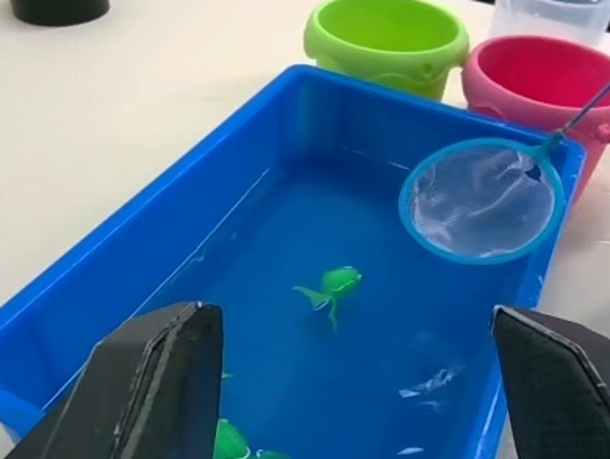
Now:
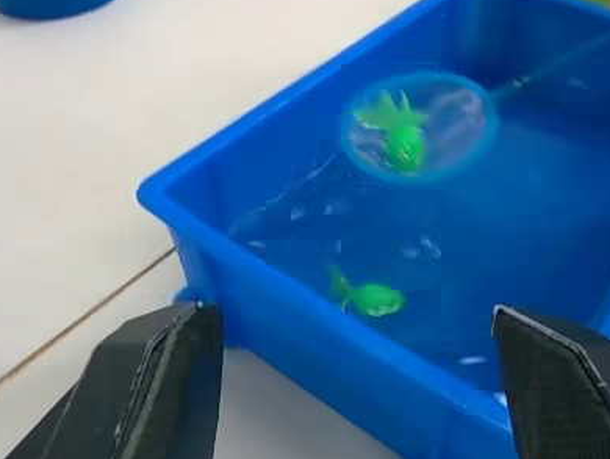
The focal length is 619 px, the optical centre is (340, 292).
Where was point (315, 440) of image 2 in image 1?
out of view
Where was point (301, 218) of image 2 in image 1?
hidden
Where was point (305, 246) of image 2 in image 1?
hidden
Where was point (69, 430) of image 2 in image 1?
on the gripper
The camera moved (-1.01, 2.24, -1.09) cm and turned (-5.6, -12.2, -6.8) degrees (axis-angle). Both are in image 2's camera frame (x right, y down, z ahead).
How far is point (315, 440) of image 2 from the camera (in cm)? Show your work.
Match in image 1: out of view, so can't triangulate
Depth by eye ≈ 24.0 cm
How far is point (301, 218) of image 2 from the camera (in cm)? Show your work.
Match in image 1: hidden, so can't triangulate
Depth by eye ≈ 30.1 cm
